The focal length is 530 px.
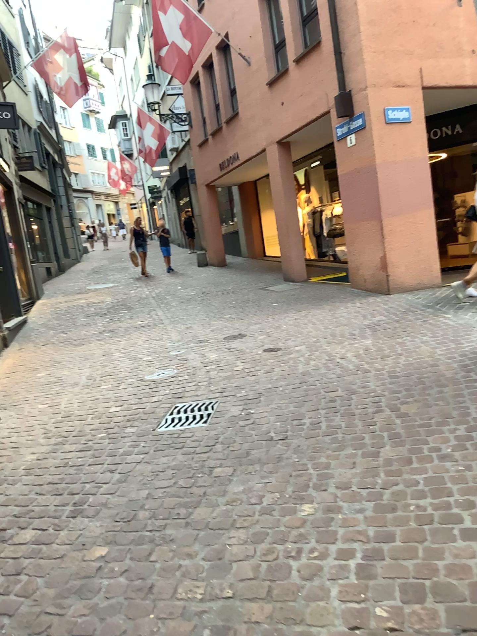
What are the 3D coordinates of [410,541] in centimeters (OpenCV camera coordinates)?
(66, 88, 202)

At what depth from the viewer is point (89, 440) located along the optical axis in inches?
142

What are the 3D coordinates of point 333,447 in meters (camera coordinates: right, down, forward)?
(0.53, 0.75, 2.93)

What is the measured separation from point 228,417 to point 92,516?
1.26 m

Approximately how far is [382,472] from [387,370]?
1672mm

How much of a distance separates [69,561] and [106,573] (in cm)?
23

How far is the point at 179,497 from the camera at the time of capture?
2.66 metres

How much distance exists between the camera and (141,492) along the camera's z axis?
9.10ft

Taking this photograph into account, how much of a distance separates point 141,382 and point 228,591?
302cm

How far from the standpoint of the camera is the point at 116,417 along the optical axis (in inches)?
157

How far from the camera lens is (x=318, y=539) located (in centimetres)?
213

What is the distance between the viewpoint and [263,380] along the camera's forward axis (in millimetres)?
4387

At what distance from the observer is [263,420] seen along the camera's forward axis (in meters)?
3.51

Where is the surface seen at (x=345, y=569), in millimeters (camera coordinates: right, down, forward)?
(394, 941, 1932)

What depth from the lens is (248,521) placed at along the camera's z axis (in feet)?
7.65

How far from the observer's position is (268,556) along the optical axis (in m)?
2.08

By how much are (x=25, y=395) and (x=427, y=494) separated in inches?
147
